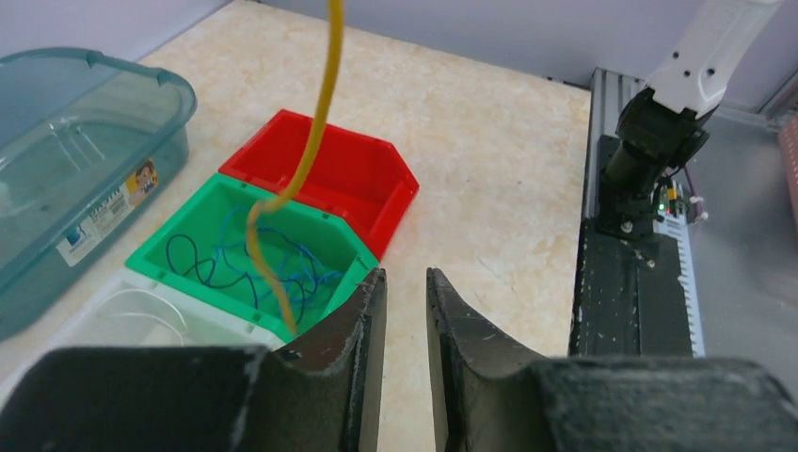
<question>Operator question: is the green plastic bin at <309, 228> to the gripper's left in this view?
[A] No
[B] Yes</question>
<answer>[B] Yes</answer>
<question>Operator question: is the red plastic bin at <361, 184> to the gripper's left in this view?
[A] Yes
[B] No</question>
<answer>[A] Yes</answer>
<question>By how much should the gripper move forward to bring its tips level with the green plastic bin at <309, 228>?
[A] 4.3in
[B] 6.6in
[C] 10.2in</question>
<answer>[B] 6.6in</answer>
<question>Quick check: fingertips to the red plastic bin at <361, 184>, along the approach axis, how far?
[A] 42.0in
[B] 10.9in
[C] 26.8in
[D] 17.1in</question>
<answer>[B] 10.9in</answer>
